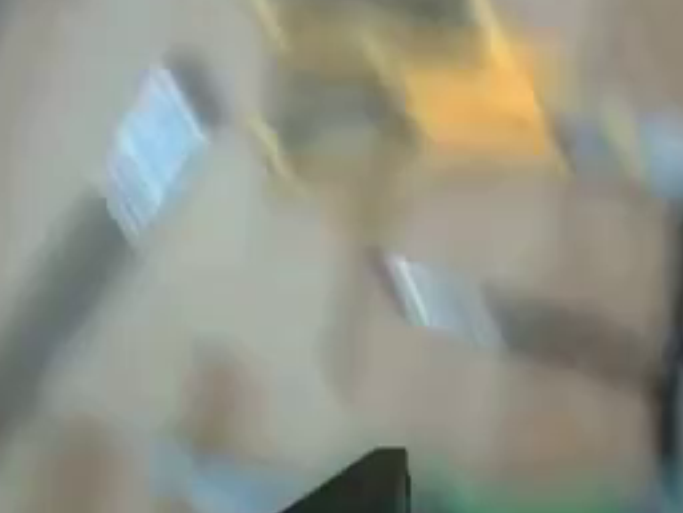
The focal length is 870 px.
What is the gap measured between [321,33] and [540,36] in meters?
0.07

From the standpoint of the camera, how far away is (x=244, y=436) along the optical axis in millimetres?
252

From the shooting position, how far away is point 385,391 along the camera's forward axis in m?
0.25

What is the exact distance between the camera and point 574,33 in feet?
0.86

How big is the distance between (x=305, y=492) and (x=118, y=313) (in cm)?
7.6

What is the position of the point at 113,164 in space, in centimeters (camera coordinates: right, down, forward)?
(-6.6, -2.6, 27.6)

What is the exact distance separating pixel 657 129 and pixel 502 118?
0.05 metres

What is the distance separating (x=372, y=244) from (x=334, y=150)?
0.098 ft

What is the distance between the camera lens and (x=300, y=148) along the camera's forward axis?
0.27 meters

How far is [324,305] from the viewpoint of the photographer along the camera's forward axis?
25.6 centimetres

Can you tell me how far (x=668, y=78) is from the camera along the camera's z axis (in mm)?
253

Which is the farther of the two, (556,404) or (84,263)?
(84,263)

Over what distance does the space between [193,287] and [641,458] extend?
138 mm

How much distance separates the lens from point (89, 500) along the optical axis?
255 mm

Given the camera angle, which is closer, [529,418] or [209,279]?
[529,418]

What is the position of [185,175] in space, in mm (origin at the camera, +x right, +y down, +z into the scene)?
(-45, -23, 271)

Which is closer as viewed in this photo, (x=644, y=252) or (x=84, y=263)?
(x=644, y=252)

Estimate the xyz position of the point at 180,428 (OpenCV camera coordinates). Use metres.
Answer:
(-0.045, 0.050, 0.255)

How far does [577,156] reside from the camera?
25.1 centimetres

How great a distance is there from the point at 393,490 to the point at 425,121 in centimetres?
17.9

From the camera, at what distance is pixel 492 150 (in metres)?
0.25
